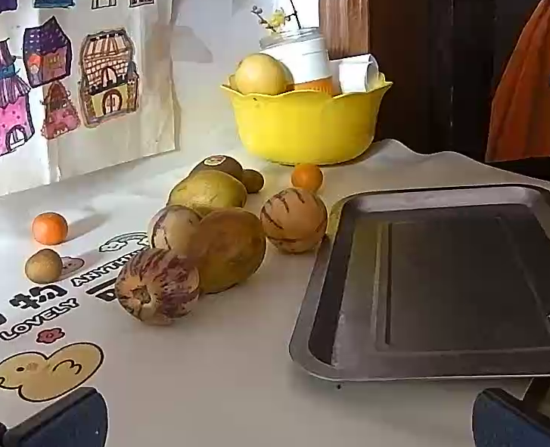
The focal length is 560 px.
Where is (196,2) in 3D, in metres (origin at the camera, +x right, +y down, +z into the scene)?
(-0.099, -0.279, 0.672)

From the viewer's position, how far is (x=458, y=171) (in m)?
0.643

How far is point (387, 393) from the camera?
276 mm

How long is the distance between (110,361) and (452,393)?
0.192 metres

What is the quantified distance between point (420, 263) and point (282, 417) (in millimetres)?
195

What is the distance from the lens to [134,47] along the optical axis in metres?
0.610

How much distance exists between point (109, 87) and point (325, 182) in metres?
0.261

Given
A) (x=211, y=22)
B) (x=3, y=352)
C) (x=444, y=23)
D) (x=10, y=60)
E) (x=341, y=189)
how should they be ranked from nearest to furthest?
(x=3, y=352) < (x=10, y=60) < (x=341, y=189) < (x=211, y=22) < (x=444, y=23)

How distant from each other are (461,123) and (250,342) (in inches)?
29.85

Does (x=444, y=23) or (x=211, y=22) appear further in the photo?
(x=444, y=23)

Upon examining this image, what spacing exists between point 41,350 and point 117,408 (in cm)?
8.2

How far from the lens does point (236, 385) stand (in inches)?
11.45

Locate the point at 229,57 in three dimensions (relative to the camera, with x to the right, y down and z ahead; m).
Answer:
(-0.061, -0.223, 0.736)

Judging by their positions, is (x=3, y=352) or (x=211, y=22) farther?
(x=211, y=22)

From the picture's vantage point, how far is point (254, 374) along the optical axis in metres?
0.300

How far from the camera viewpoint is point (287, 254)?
1.461ft

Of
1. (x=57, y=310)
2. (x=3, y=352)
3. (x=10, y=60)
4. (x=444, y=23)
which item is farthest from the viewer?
(x=444, y=23)

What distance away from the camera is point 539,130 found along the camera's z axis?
1.037 metres

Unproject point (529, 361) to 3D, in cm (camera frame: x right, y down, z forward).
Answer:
(13.8, 7.3, 27.9)

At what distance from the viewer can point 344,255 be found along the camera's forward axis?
0.434 meters

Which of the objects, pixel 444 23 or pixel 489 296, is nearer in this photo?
pixel 489 296

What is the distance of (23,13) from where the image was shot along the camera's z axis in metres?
0.487

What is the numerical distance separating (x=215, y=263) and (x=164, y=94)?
34.9 centimetres
